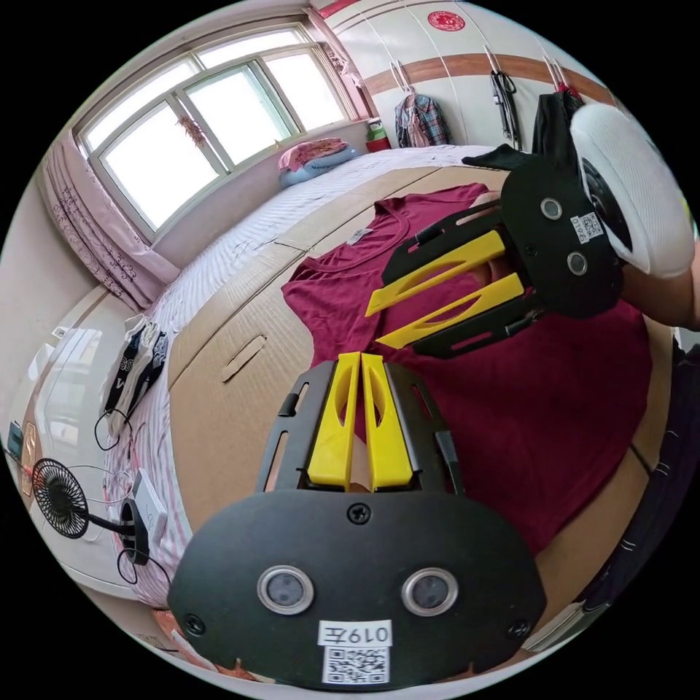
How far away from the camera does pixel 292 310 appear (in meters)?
0.434

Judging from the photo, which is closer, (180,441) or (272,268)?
(180,441)

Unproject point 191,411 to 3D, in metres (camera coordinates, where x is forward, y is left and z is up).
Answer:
(0.410, 0.405, -0.142)

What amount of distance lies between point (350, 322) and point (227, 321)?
434 mm

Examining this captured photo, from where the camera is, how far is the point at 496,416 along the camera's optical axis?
19.8cm

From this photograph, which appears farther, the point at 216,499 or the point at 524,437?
the point at 216,499

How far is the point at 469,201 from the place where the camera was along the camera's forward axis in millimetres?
420

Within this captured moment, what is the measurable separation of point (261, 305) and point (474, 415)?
53.3 centimetres

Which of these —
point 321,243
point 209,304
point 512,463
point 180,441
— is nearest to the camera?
point 512,463

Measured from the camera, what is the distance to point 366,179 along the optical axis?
1020 mm

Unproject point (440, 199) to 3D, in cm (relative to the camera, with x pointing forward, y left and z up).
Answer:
(48.6, -26.4, 47.0)

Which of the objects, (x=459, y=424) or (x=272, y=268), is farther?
(x=272, y=268)

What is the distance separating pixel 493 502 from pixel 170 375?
2.944 feet

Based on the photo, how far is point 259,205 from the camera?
6.450ft

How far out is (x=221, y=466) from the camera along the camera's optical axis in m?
0.298

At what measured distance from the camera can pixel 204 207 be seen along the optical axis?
1.734 meters

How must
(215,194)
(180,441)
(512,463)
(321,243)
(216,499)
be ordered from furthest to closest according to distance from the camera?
(215,194) → (321,243) → (180,441) → (216,499) → (512,463)

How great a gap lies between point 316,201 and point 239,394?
49.10 inches

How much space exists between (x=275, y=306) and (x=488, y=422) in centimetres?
48.9

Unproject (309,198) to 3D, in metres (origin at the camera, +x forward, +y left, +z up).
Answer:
(1.184, 0.304, 1.094)

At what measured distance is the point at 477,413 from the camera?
0.690ft

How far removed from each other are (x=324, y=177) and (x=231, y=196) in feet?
4.348

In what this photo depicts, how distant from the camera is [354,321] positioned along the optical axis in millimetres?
340
